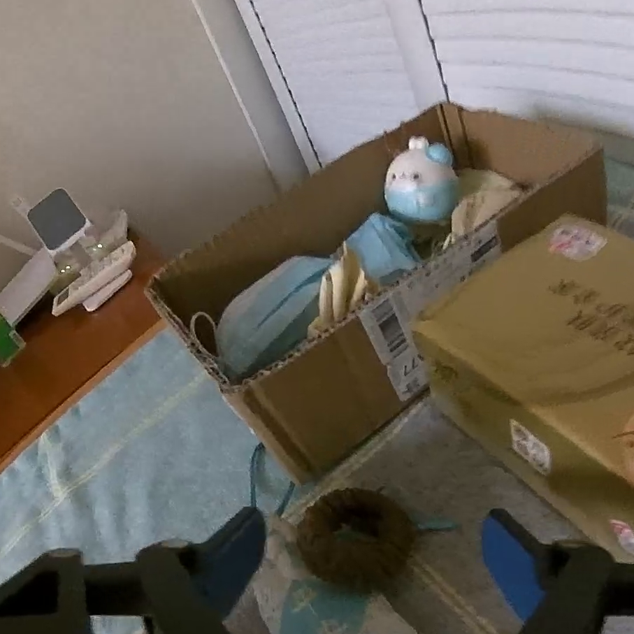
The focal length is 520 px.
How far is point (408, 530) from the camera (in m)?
0.194
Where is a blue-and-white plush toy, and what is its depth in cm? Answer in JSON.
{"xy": [421, 185], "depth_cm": 28.6}
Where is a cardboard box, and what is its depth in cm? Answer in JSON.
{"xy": [619, 377], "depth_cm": 14.8}
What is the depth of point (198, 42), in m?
0.685
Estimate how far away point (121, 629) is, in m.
0.209
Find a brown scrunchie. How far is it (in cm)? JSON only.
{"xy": [355, 538], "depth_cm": 18.9}
